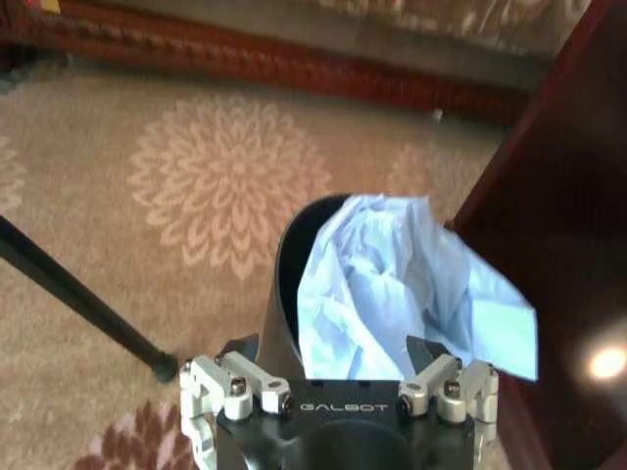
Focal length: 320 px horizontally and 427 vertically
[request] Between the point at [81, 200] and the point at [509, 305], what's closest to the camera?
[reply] The point at [509, 305]
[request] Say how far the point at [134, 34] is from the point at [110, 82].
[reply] ~16.2cm
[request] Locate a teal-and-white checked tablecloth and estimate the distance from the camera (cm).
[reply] I can't spot any teal-and-white checked tablecloth.
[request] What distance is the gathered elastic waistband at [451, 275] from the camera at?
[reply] I don't see the gathered elastic waistband anywhere in the frame.
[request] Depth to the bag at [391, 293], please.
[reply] ~30.3cm
